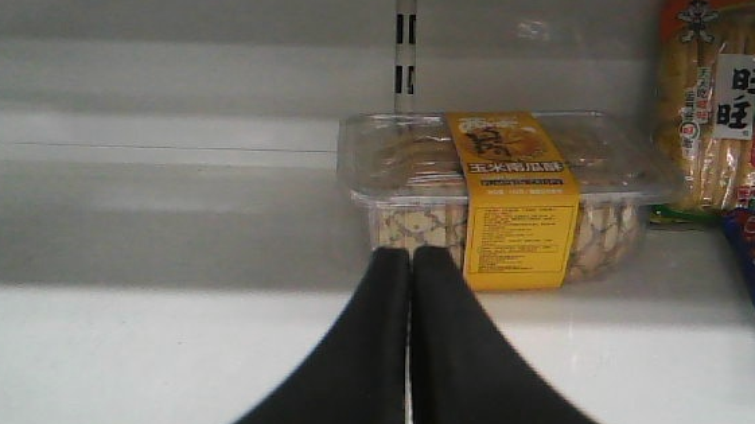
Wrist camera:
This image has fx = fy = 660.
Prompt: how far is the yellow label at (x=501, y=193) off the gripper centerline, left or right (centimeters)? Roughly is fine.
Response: 6 to the right

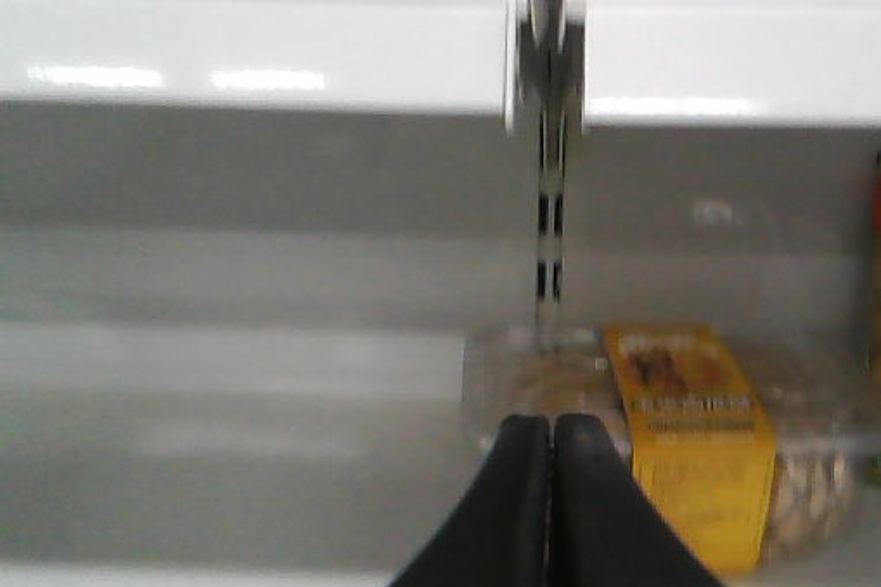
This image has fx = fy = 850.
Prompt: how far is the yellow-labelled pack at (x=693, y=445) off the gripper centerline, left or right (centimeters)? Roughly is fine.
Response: 7 to the right

